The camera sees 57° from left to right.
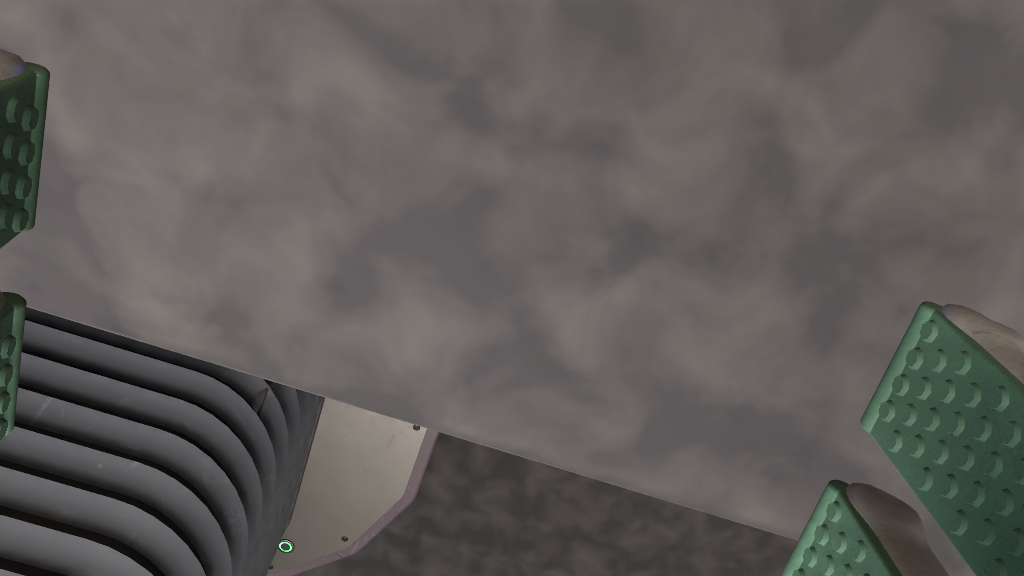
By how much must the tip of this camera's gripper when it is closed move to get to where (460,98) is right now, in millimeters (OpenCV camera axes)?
(-12, -77, 211)

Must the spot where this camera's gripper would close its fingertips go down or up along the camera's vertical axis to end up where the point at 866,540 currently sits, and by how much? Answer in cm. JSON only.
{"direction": "down", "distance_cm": 2.4}

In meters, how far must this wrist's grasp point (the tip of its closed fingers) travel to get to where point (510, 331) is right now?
0.256

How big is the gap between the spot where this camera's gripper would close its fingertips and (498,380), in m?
0.269

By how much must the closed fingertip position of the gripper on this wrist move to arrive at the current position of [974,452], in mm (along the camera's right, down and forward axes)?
(60, 9, -17)

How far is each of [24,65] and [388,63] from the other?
0.236 metres

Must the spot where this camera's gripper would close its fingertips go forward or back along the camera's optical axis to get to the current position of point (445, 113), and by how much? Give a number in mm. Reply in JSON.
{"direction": "forward", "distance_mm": 214}

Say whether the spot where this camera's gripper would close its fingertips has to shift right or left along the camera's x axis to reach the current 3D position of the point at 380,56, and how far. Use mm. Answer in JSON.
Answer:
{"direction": "left", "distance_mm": 40}

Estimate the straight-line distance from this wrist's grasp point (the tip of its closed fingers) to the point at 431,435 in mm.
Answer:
956

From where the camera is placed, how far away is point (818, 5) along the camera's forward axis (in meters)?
0.316

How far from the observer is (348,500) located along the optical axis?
3.678ft

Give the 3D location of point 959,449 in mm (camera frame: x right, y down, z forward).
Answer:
(53, 19, 113)

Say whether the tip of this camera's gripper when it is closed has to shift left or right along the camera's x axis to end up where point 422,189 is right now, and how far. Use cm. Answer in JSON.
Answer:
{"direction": "left", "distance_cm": 2.7}

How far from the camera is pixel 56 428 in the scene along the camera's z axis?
26.21 inches

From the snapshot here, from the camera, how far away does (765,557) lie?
4.787 feet

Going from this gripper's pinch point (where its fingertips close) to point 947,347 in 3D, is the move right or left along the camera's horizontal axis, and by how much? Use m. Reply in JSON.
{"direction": "right", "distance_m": 0.061}

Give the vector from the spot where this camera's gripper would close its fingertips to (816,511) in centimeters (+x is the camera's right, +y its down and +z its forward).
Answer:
(5.1, 2.3, 1.1)

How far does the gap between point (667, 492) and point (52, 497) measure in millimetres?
410

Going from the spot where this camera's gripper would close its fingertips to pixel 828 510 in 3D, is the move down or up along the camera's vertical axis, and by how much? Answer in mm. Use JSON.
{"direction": "down", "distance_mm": 22}

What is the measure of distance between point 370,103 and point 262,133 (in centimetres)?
4.3
